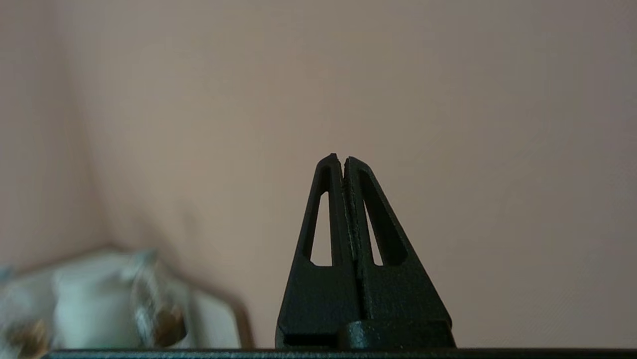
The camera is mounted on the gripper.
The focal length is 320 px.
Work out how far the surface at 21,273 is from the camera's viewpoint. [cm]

65.1cm

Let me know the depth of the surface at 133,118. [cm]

52.5cm

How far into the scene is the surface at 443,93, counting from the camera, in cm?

21.0cm

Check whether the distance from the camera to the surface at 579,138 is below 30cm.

yes

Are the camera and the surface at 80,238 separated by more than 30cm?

yes

